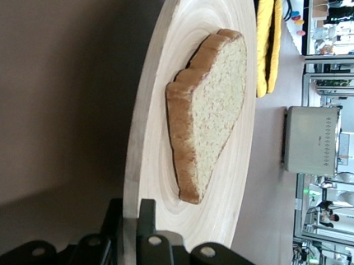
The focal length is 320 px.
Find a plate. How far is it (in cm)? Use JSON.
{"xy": [215, 7], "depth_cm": 28.3}
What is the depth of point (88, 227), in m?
0.224
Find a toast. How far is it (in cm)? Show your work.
Pixel: (210, 115)
Opposite edges: (173, 167), (233, 30)
Apparent size = sqrt((233 - 173)^2 + (167 - 30)^2) = 150 px
True size ≈ 13.5 cm
Depth = focal length * true size / apparent size = 320 * 13.5 / 150 = 28.8 cm
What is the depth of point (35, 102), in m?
0.181
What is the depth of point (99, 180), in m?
0.233
